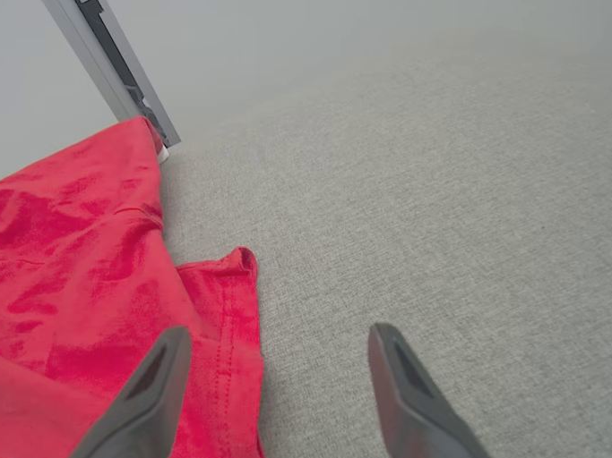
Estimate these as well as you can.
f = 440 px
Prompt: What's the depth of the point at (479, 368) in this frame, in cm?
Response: about 15.5 centimetres

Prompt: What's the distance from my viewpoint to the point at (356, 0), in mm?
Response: about 693 millimetres

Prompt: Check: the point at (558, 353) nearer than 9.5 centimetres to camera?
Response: no

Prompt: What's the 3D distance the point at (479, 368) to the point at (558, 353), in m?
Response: about 0.026 metres

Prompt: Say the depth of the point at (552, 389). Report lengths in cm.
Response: about 14.3 centimetres

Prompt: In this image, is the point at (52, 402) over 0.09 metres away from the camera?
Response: yes

